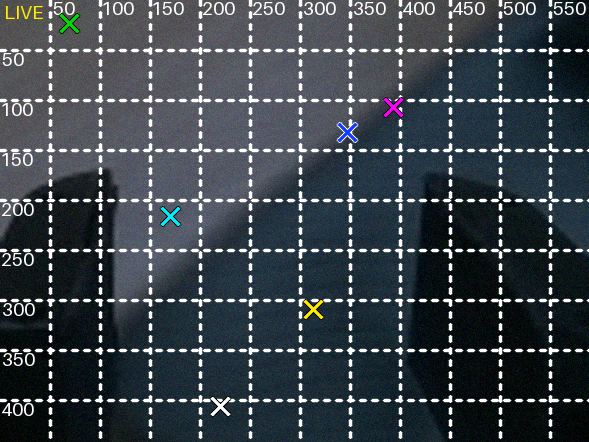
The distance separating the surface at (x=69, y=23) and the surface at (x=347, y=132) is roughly 0.047 m.
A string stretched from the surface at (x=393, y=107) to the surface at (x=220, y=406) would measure 0.055 m.
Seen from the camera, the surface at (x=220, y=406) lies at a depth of 0.116 m.
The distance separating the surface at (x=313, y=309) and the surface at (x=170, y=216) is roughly 0.028 m.
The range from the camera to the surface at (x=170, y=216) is 0.130 m.
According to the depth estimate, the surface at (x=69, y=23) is 0.142 m from the camera.
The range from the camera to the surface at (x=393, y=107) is 0.143 m.
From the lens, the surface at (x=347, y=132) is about 0.141 m away.
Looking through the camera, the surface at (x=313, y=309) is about 0.113 m away.
